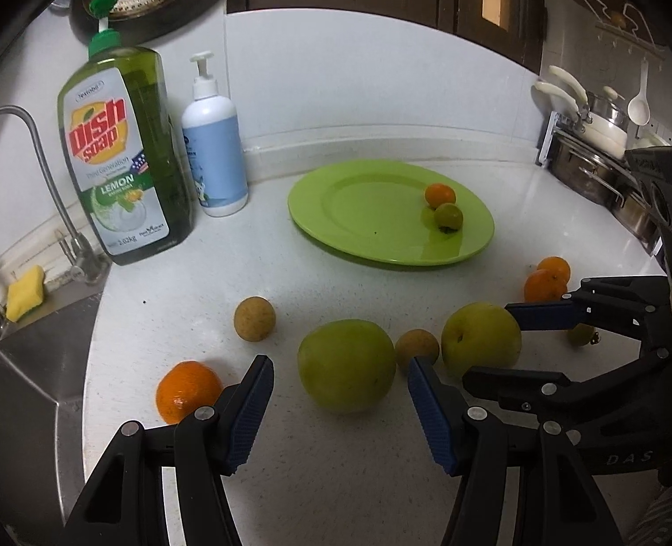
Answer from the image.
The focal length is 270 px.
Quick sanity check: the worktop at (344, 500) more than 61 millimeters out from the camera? yes
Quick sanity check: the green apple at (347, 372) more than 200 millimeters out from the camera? no
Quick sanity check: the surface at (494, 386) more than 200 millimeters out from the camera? no
